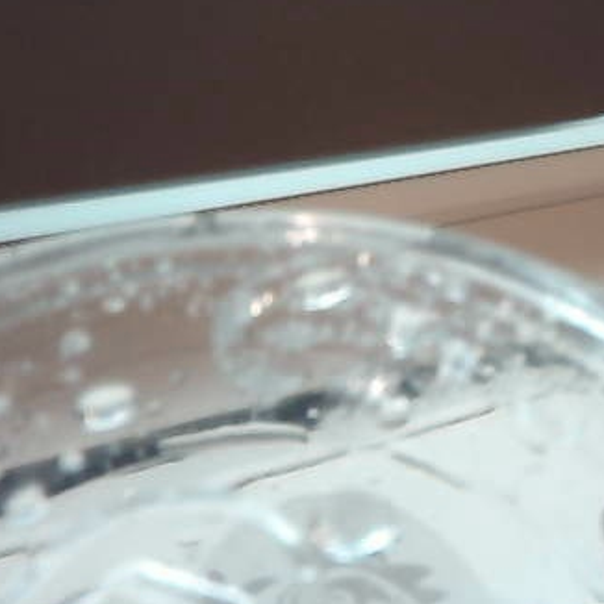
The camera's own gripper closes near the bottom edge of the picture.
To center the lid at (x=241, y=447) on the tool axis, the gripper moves 26mm to the left and 84mm down.
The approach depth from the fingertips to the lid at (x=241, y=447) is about 114mm.
